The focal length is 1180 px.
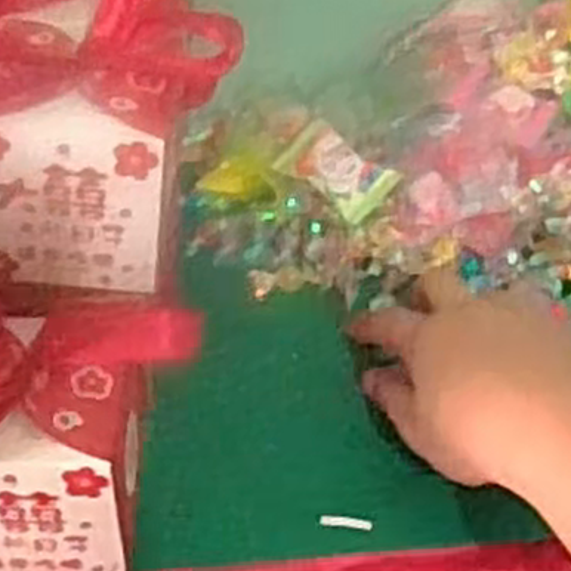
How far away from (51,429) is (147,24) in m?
0.181

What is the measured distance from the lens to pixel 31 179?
49.4cm

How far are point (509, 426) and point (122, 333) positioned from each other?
0.547ft

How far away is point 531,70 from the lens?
68.5cm

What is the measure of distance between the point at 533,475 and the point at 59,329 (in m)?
0.205

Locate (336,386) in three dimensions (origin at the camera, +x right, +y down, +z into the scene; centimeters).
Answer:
(2.8, 5.5, 64.6)

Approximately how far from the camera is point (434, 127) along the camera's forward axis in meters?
0.687

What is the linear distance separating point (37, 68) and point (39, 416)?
0.481ft

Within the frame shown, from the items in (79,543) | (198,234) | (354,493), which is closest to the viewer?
(79,543)

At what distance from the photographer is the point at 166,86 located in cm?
49.8

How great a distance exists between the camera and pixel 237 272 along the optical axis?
0.679 metres

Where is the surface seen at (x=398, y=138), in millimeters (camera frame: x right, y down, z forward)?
(66, -87, 693)

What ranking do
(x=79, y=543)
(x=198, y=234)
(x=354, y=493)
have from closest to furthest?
(x=79, y=543) < (x=354, y=493) < (x=198, y=234)

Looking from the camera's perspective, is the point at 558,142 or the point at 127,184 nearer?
the point at 127,184

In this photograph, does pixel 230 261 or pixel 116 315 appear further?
pixel 230 261

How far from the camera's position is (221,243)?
0.696 meters

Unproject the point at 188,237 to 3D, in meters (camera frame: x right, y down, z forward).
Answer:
(-0.058, -0.029, 0.701)

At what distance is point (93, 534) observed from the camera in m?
0.491

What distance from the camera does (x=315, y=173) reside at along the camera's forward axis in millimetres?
685

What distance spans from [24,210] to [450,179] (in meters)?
0.261

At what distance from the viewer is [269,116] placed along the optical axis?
0.758 metres

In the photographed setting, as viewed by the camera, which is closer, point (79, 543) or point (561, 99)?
point (79, 543)

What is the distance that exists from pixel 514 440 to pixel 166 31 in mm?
229
